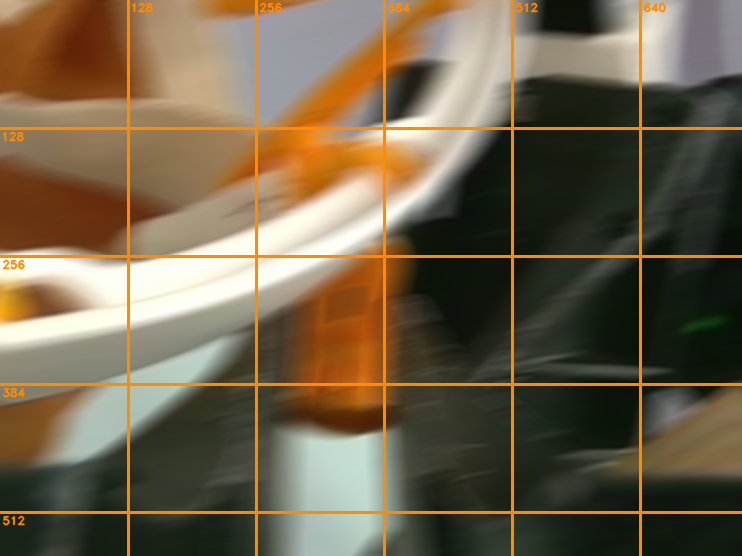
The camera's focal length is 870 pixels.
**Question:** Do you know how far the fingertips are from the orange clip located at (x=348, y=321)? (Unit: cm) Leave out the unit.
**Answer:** 1.1

